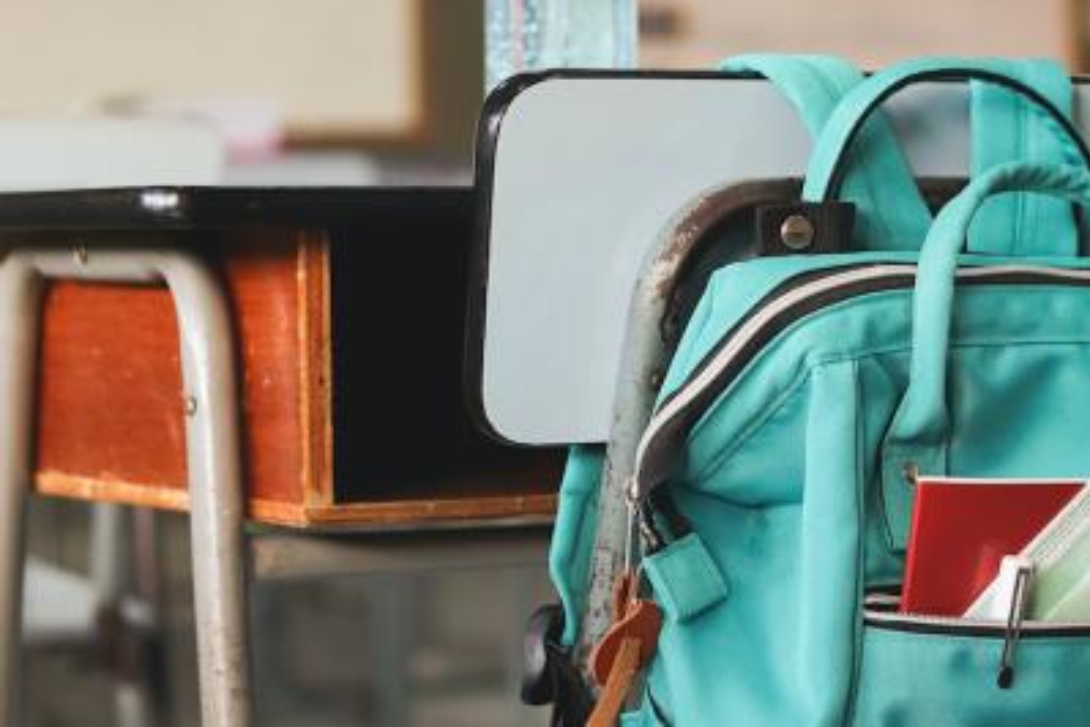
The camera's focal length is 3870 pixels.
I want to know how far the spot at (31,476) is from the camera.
Roughly 2.18 meters.
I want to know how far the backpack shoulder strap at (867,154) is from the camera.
Roughly 1.88 meters.
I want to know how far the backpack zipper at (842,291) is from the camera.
Roughly 1.77 meters.
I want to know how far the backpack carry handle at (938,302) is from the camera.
Roughly 1.77 meters.
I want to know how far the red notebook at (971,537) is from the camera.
Roughly 1.77 meters.
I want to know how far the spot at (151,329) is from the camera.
Roughly 2.10 meters.
